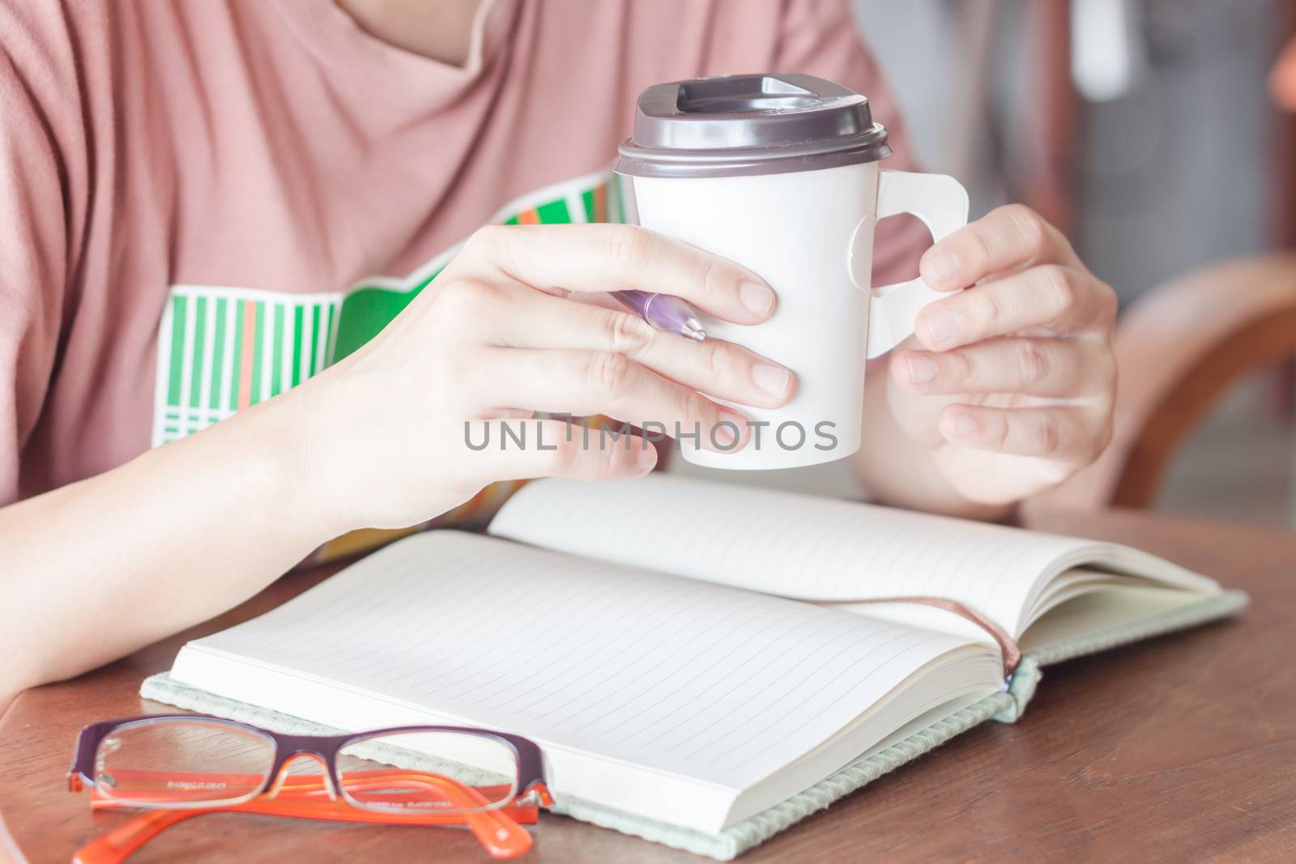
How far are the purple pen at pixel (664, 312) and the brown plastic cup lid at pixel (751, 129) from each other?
7.5 centimeters.
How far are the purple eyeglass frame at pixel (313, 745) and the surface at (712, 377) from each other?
17.7 centimeters.
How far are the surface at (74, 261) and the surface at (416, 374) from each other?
22.5 centimeters.
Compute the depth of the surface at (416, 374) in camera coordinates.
66.4 centimeters.
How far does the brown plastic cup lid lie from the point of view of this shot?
61.7 centimeters.
